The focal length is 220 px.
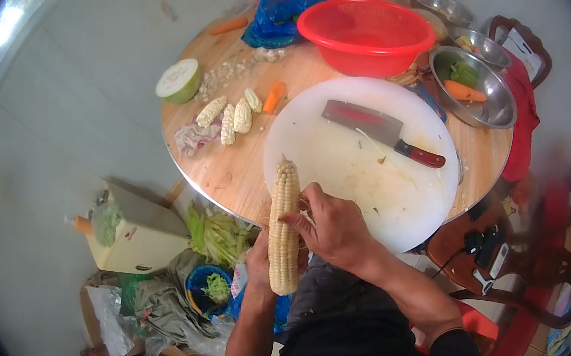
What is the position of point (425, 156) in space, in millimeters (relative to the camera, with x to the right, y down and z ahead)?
(277, -42, 363)

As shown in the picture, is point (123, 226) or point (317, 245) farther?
point (123, 226)

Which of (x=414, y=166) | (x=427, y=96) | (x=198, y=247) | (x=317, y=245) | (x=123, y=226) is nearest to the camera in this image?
(x=317, y=245)

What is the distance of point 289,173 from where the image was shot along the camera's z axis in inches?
11.83

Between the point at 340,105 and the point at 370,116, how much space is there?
75 millimetres

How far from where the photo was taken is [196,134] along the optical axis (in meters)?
0.513

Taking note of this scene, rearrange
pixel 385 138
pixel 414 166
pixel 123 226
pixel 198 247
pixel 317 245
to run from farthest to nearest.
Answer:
pixel 198 247 → pixel 123 226 → pixel 385 138 → pixel 414 166 → pixel 317 245

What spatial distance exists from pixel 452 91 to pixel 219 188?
2.132 feet

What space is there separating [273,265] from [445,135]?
17.73 inches

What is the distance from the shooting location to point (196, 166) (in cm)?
51.4

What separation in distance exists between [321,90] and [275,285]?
43.7 centimetres

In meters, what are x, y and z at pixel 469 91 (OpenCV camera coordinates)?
(0.515, -0.242, 0.406)

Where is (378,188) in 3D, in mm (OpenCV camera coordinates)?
(174, 21, 380)

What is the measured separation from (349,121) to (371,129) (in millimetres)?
52

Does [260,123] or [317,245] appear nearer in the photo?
[317,245]

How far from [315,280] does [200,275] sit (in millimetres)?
649

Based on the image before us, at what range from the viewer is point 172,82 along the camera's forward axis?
530mm

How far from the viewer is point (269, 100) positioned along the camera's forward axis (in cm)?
52.8

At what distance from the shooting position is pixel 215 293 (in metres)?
0.898

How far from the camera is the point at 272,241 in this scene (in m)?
0.306

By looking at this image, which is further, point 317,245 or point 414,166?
point 414,166

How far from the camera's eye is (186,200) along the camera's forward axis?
1108 mm

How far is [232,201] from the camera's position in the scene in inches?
18.30
